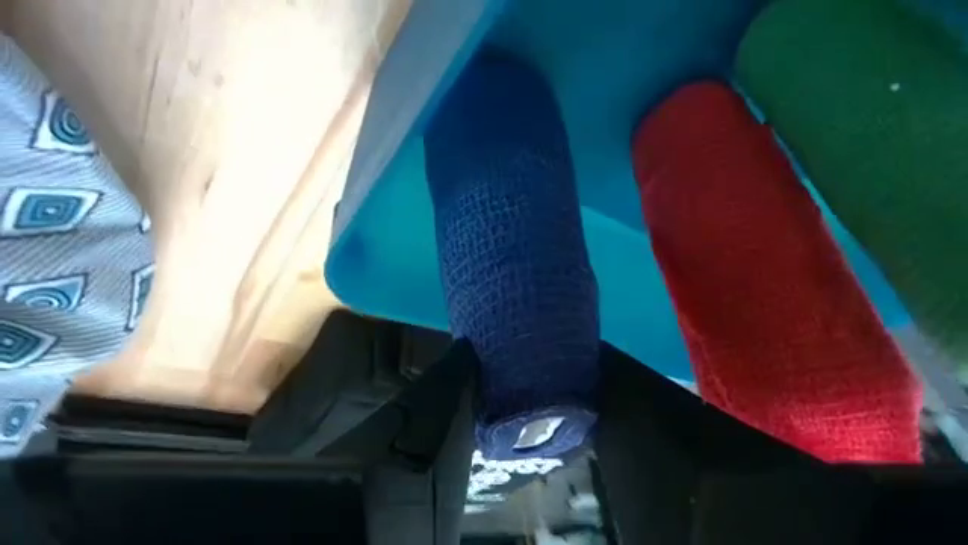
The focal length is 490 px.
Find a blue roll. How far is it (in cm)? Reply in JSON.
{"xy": [515, 259], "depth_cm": 9.9}
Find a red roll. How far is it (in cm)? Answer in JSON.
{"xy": [757, 288], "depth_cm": 11.6}
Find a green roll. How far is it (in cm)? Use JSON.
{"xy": [862, 123], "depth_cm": 11.2}
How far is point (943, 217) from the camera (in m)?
0.096
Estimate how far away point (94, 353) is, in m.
0.146
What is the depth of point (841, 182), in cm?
11.7
